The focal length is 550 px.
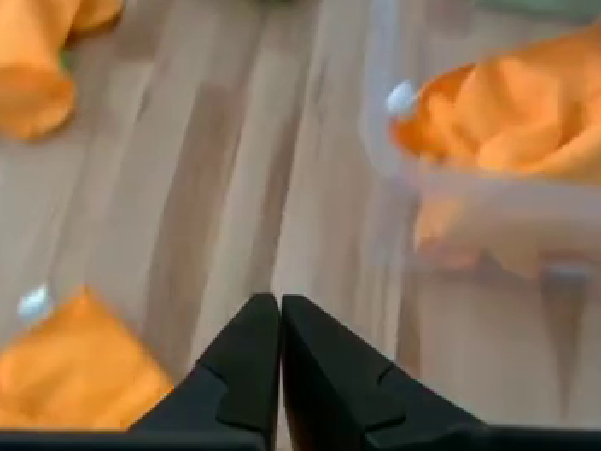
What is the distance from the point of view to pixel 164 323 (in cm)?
36.8

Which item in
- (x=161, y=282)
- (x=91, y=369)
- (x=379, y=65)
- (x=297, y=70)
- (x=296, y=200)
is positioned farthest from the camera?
(x=297, y=70)

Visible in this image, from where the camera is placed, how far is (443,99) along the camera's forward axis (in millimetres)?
375

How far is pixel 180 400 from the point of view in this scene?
0.206 feet

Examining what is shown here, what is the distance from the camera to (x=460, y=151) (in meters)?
0.355

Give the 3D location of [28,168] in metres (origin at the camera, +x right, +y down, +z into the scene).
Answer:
(-0.214, -0.045, 0.411)

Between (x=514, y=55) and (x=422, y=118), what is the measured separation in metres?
0.066

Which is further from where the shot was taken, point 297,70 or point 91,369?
point 297,70

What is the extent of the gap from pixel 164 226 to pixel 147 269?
3.5 centimetres

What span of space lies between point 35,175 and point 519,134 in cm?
33.7

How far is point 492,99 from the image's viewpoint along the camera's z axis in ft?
1.134

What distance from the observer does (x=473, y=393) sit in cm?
36.6

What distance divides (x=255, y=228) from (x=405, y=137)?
12.4 cm

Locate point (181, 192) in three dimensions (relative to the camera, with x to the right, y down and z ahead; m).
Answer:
(-0.091, -0.025, 0.413)

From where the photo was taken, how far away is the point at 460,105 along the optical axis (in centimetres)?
35.6

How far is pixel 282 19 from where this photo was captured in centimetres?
49.7

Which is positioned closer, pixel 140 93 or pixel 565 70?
pixel 565 70

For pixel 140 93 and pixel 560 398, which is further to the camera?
pixel 140 93

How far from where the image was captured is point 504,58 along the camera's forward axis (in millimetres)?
359

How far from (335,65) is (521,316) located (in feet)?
0.806

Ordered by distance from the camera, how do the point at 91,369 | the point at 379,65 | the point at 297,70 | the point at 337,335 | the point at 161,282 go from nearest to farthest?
the point at 337,335, the point at 379,65, the point at 91,369, the point at 161,282, the point at 297,70

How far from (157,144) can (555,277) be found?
303mm

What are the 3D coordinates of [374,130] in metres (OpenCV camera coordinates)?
(0.034, -0.045, 0.268)
